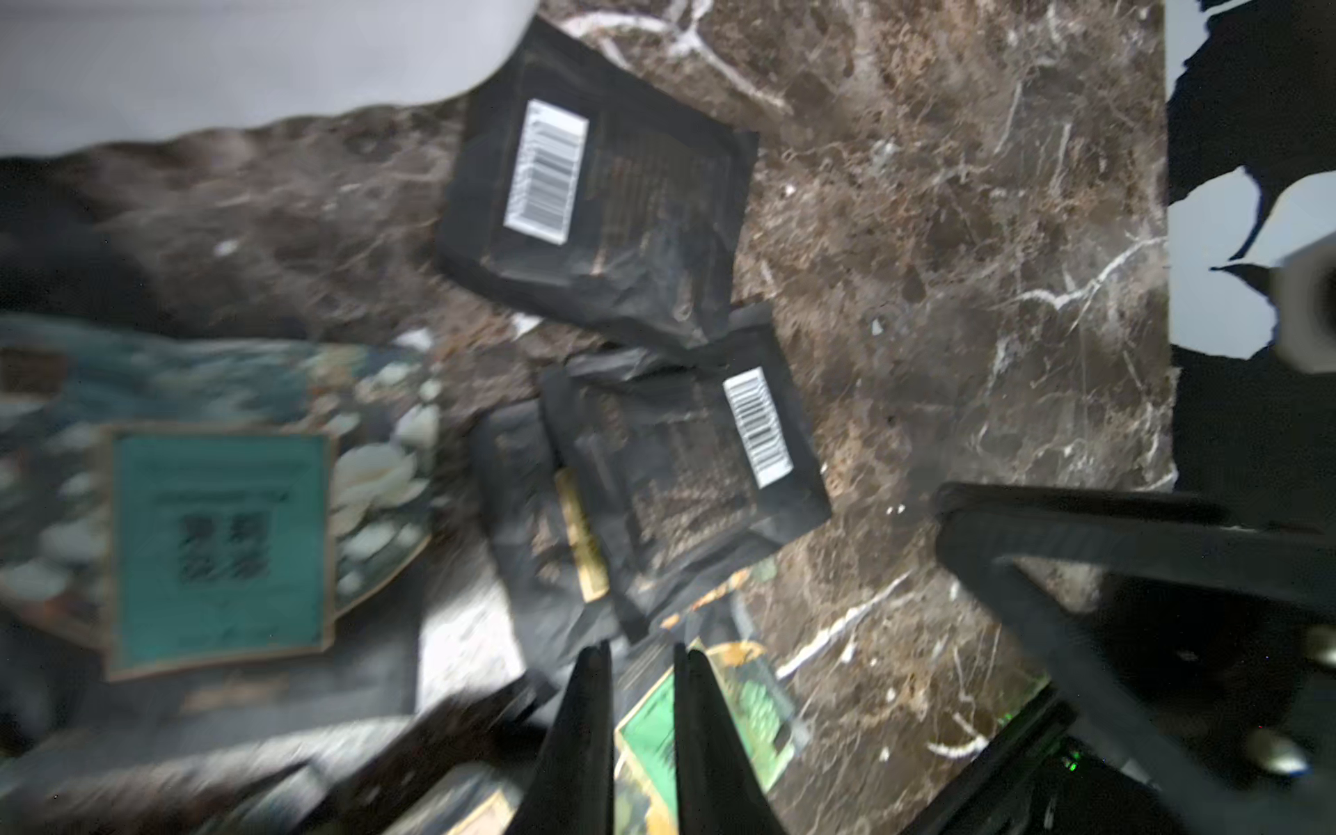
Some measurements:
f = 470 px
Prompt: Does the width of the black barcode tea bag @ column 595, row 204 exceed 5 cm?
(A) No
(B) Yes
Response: B

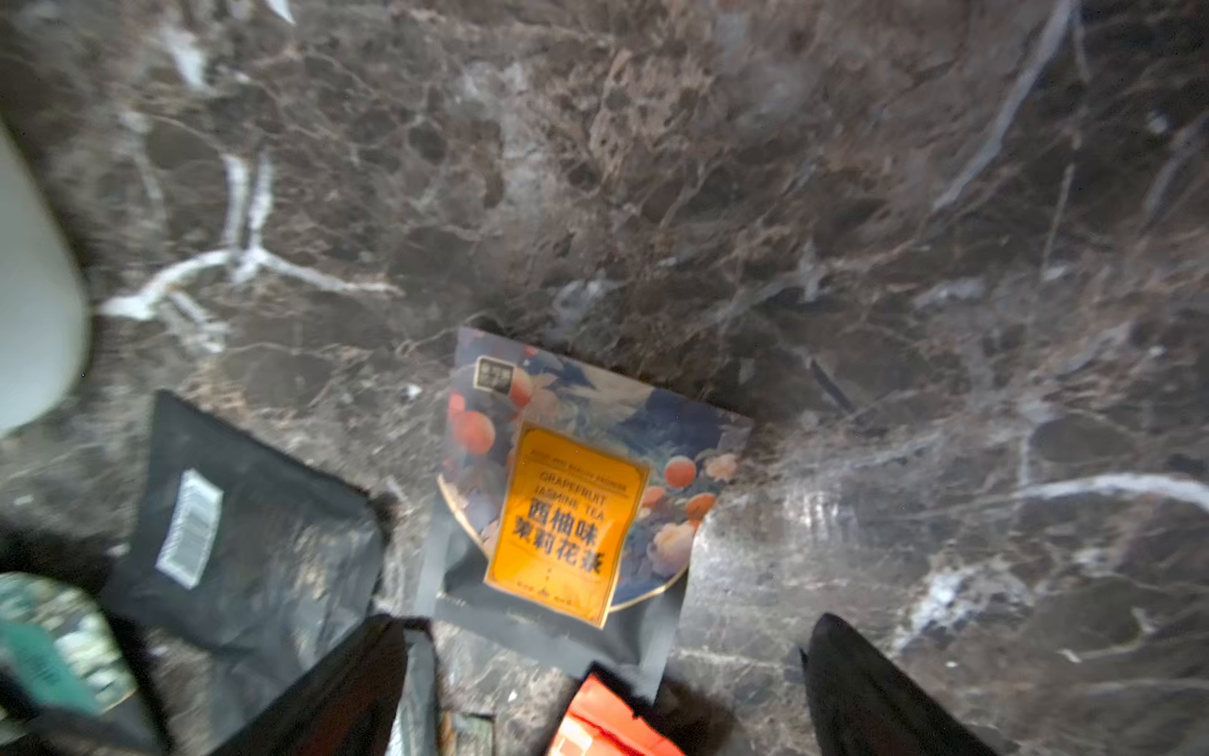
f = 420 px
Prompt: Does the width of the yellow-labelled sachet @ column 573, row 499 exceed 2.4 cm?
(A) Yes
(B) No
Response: A

